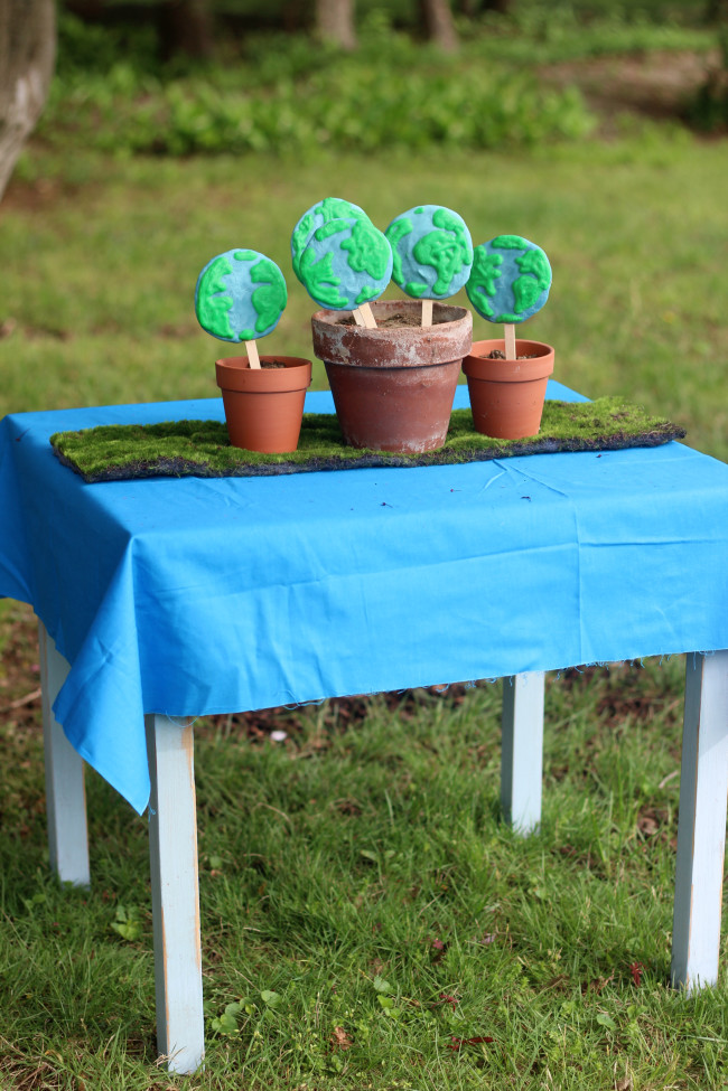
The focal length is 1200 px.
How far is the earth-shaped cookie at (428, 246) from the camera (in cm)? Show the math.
Edge pixels: (428, 205), (428, 299)
True size ≈ 16.3 cm
Size in the image = 299 − 205 = 94 px
Depth = focal length × true size ÷ size in the image = 1200 × 16.3 ÷ 94 = 208.1 cm
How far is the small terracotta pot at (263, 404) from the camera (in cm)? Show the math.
Edge pixels: (263, 355), (263, 452)
True size ≈ 17.0 cm
Size in the image = 452 − 355 = 97 px
Depth = focal length × true size ÷ size in the image = 1200 × 17.0 ÷ 97 = 210.3 cm
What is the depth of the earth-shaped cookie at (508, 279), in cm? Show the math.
Edge pixels: (508, 235), (508, 323)
True size ≈ 16.2 cm
Size in the image = 323 − 235 = 88 px
Depth = focal length × true size ÷ size in the image = 1200 × 16.2 ÷ 88 = 220.9 cm
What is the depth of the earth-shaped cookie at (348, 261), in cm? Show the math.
Edge pixels: (339, 198), (339, 310)
True size ≈ 18.3 cm
Size in the image = 310 − 198 = 112 px
Depth = focal length × true size ÷ size in the image = 1200 × 18.3 ÷ 112 = 196.1 cm
